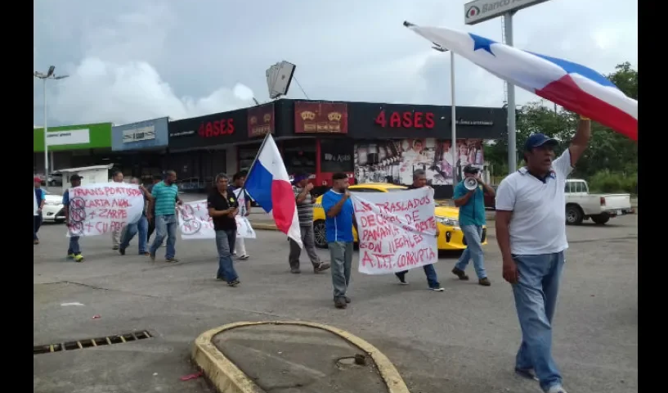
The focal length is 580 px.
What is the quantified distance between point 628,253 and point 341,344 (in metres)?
8.82

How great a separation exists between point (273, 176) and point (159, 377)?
426cm

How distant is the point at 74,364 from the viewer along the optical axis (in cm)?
521

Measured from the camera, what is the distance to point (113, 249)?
1362 cm

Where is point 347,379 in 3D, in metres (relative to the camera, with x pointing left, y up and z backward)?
(-0.10, -1.40, -4.49)

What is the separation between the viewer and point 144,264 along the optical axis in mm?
11420

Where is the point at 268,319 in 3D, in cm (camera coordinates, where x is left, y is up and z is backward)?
(76, -142, -678)

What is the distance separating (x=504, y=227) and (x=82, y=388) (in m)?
3.54

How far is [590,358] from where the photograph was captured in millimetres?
5111

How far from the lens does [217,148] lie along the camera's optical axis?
39.2m

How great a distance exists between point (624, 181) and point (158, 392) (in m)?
30.4

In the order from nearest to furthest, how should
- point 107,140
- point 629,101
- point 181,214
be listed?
point 629,101 < point 181,214 < point 107,140

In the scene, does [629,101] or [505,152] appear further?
[505,152]

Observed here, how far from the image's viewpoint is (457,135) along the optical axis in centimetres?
3434

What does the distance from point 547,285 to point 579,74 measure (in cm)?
163

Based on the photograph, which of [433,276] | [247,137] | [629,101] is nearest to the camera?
[629,101]

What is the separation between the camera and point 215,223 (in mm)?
8959

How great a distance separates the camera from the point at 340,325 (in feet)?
21.3

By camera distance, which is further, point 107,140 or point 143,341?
point 107,140

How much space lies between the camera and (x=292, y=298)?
8038mm

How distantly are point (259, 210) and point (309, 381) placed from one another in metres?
23.4

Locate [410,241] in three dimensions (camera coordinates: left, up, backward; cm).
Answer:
(-111, -66, -848)

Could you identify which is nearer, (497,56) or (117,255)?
(497,56)
